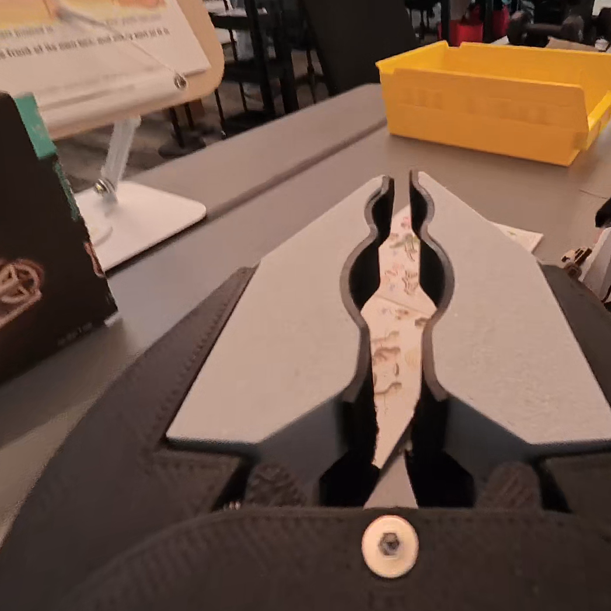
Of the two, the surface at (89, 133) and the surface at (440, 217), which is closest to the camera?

surface at (440, 217)

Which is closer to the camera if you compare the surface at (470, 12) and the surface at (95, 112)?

surface at (95, 112)

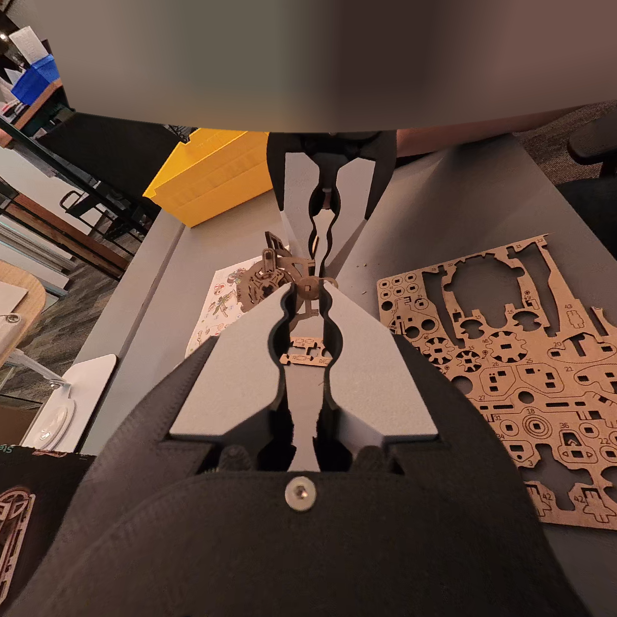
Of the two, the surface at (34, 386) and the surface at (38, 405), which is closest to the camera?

surface at (38, 405)

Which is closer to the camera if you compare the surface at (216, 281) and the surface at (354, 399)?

surface at (354, 399)

